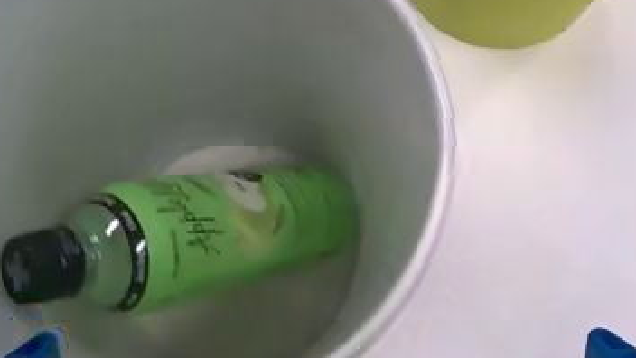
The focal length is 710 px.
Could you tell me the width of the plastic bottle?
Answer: approx. 2.7 inches
